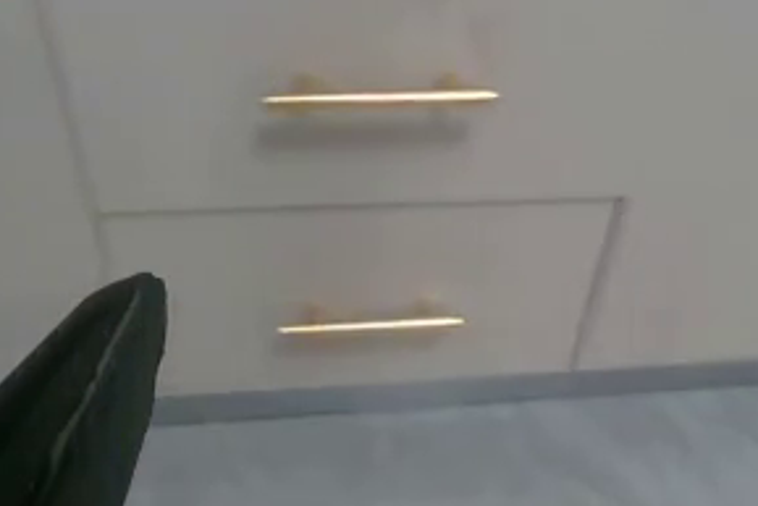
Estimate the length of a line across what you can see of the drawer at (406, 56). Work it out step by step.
True size ~ 42.5 cm
Edges: (59, 56), (691, 56)
Size in pixels = 691 - 59 = 632 px
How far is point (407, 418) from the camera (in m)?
0.846
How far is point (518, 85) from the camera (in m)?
0.606
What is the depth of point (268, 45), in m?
0.553
